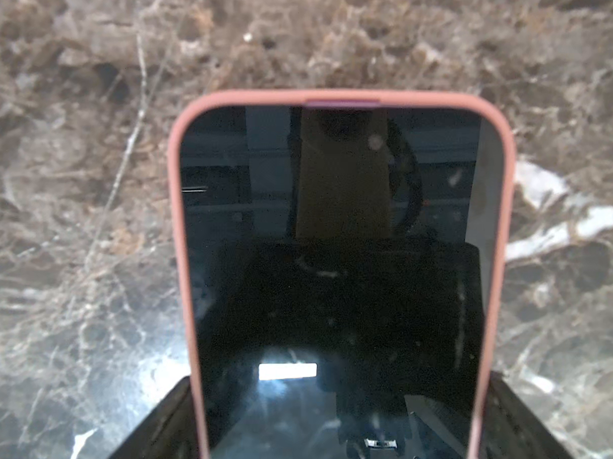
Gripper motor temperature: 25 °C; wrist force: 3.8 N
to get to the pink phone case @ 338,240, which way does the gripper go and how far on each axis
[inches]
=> 0.0 right, 1.7 up, 0.3 forward
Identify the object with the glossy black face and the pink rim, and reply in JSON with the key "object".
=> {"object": "phone"}
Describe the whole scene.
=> A phone with a dark, glossy screen and a pink edge lies on a brown marbled stone surface with white veins. Dark gripper fingers are on either side of its lower part, and the screen shows reflections, including a bright white rectangle.
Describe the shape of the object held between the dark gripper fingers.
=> It is a flat rectangle with rounded corners.
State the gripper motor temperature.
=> The gripper motor temperature is 25 °C.
